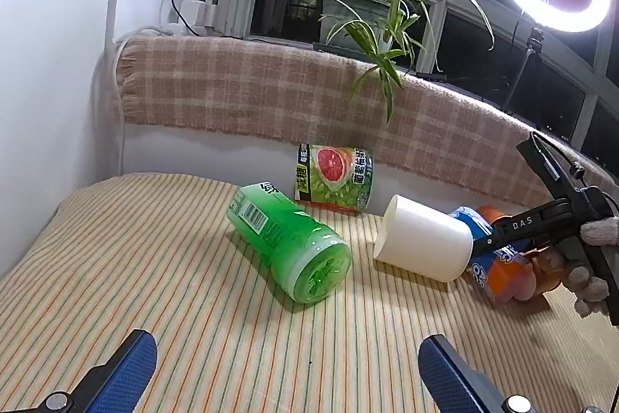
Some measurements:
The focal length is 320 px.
Operator: Rotate this image 180 degrees: would the green bottle at (289, 241) then appear lower than the grapefruit-label bottle at (335, 179)?
Robot: No
Operator: Suppose the green bottle at (289, 241) and the grapefruit-label bottle at (335, 179) were aligned directly in front of the lens, one behind the other. Which would be hidden, the grapefruit-label bottle at (335, 179) or the green bottle at (289, 241)?
Robot: The grapefruit-label bottle
